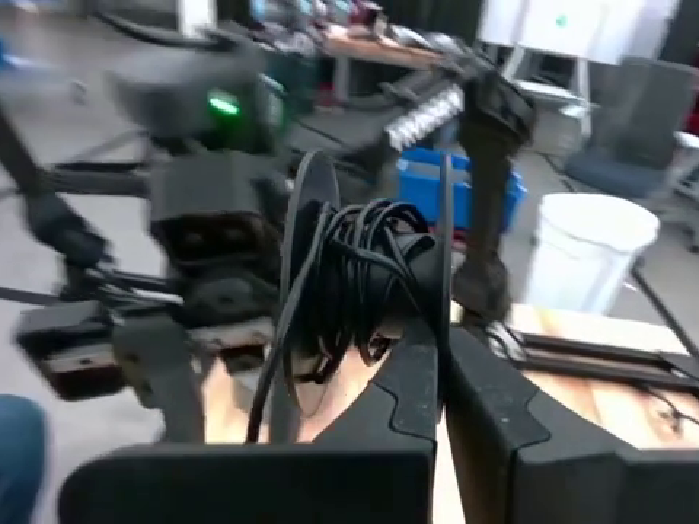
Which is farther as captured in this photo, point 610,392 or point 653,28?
point 653,28

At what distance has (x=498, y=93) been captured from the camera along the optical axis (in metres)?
0.451

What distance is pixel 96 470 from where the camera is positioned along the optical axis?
36 millimetres

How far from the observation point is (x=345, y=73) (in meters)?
2.345

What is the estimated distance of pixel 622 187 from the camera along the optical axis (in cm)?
239.0

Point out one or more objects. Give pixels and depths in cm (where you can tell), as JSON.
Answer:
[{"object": "small black disc", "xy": [313, 284], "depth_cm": 11.9}, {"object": "thin cord", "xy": [366, 262]}]

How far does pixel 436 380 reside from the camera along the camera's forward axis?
0.076 meters

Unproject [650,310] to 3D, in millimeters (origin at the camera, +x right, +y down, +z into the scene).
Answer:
(1584, 257, 2321)

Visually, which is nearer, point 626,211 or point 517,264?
point 626,211

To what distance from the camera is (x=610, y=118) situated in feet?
8.929

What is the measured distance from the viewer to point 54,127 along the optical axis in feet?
11.933

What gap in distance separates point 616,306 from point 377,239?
2.608 m

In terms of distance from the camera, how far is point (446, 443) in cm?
57.5

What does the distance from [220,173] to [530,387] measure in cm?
17.3

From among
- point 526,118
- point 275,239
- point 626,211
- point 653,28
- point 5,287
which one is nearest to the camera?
point 275,239

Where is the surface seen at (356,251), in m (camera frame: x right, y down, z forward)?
(0.002, -0.003, 0.121)

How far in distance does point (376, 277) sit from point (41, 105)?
15.718 ft

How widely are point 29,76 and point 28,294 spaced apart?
9.987 ft
